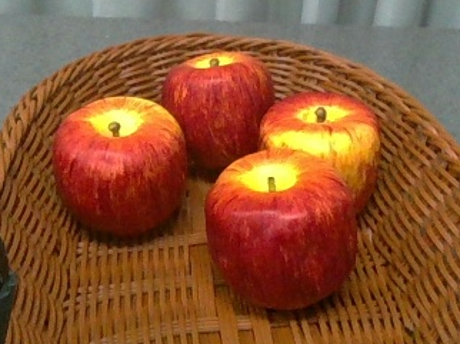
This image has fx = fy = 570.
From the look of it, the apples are 24.1 cm from the camera.
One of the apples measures 6.7 cm across.
